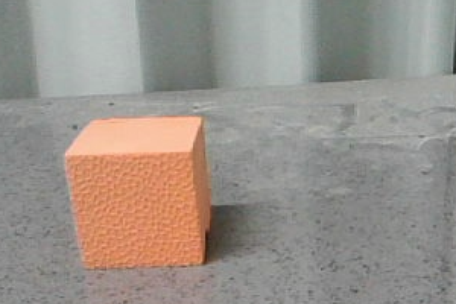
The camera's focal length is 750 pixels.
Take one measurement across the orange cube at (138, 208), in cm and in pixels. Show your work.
Physical size ≈ 7.9 cm
Opposite edges: (135, 119), (141, 265)
Apparent size = √((141 - 135)² + (265 - 119)²) = 146 px
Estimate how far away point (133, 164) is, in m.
0.349
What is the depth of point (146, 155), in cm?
34.7
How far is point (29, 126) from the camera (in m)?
0.619
